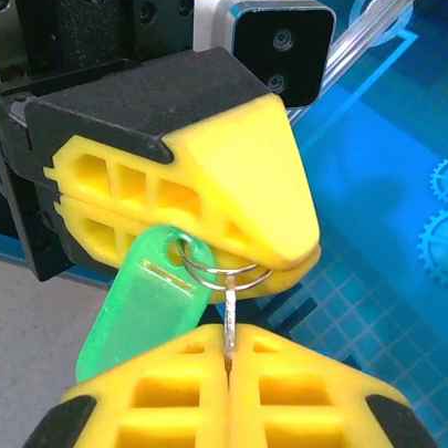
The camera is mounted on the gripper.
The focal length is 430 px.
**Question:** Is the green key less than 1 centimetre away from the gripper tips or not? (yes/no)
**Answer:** No

